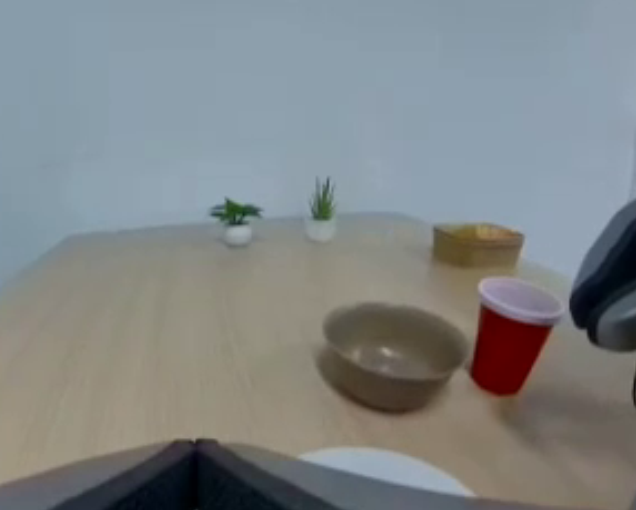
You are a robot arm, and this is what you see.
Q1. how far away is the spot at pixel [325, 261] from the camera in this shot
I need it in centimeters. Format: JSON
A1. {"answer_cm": 61.0}

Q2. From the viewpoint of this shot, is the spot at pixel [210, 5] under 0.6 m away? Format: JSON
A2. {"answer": false}

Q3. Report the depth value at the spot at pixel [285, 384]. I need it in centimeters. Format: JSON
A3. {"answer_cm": 27.9}

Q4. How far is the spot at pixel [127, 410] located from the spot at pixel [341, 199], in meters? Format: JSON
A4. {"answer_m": 0.936}

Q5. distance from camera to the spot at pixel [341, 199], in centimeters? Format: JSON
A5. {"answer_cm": 107.6}

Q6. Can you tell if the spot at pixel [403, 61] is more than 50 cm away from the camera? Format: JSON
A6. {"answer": true}

